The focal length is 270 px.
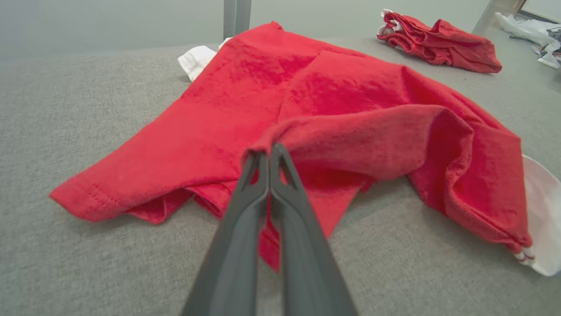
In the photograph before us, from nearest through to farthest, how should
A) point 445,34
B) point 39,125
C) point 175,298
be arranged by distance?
point 175,298
point 39,125
point 445,34

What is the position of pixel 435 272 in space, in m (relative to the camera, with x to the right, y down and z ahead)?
(0.101, 0.074, 0.184)

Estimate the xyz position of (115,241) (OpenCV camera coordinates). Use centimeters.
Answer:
(-9.7, 4.9, 14.8)

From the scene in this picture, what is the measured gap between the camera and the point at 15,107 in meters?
0.20

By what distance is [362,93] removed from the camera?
0.679 ft

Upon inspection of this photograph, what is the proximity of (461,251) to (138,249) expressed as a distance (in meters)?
0.22

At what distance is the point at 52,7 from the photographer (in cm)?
44.6

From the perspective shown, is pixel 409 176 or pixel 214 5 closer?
pixel 409 176

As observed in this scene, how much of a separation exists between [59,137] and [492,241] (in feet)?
1.06

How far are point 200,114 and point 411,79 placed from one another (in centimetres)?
16.7

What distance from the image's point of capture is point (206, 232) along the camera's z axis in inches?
6.46

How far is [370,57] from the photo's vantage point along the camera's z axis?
226mm

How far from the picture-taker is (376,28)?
89.4 cm

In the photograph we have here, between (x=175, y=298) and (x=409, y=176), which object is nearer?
(x=175, y=298)

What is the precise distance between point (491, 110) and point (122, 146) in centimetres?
42.2

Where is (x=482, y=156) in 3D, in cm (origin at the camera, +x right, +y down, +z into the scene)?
(13.8, -0.2, 19.1)

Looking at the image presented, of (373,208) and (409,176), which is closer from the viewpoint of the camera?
(373,208)

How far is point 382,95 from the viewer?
0.21m

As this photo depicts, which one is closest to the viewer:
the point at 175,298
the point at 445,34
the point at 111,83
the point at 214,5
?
the point at 175,298

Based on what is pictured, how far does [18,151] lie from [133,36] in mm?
493

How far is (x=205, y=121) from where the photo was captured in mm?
200

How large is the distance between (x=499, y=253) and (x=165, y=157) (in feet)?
0.81

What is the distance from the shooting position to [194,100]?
0.715 feet
